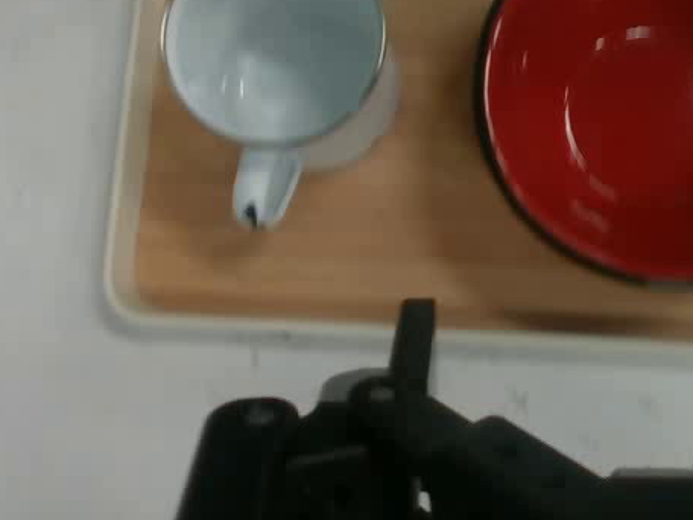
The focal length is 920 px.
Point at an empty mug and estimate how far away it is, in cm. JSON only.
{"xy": [275, 47], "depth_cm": 38.3}
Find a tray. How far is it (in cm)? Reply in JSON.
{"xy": [421, 236], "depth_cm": 41.9}
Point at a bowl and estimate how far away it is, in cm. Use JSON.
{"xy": [678, 82], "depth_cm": 41.9}
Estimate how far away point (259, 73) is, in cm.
38.3
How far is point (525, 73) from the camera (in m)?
0.399
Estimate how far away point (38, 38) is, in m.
0.438
